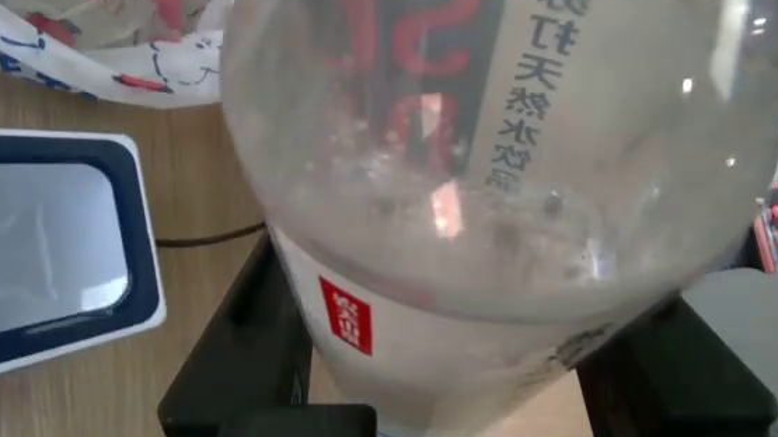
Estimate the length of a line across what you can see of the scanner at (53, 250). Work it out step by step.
Actual span ≈ 8.8 cm
Endpoints: (53, 132), (53, 356)
Span in pixels = 356 - 132 = 224 px
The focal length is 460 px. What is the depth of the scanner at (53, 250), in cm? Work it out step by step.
Distance from the camera = focal length × actual span / span in pixels = 460 × 8.8 / 224 = 18.1 cm
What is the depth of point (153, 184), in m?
0.281
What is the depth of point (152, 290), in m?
0.202
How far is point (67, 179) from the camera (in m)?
0.186
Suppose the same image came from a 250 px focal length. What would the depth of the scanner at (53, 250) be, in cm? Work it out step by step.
Distance from the camera = focal length × actual span / span in pixels = 250 × 8.8 / 224 = 9.8 cm
